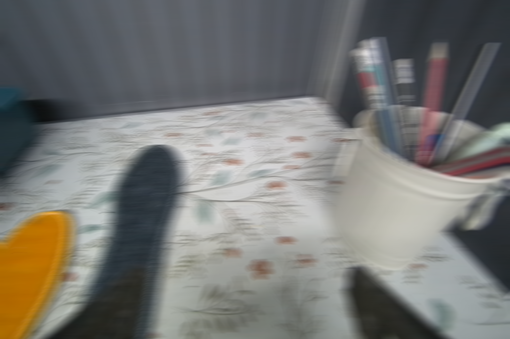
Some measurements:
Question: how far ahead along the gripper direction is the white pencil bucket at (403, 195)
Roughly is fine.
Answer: 0.06m

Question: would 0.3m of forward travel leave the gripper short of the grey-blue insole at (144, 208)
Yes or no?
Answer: no

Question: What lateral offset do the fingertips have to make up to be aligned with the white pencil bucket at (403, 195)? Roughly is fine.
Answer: right: 0.11m

